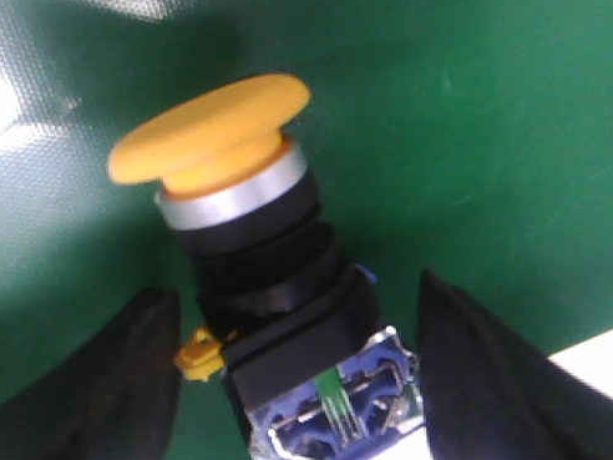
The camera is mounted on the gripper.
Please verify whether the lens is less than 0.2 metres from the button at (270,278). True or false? true
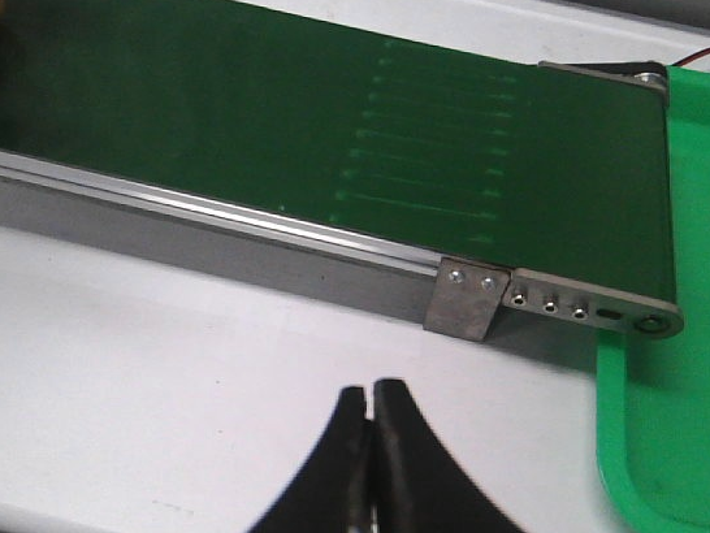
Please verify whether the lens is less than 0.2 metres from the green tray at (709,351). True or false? false
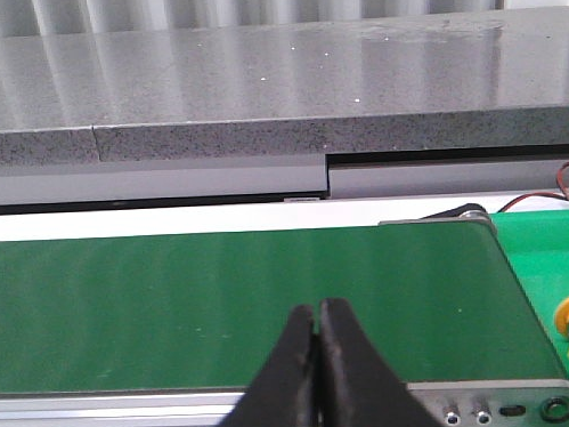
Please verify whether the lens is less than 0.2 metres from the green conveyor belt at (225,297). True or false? false
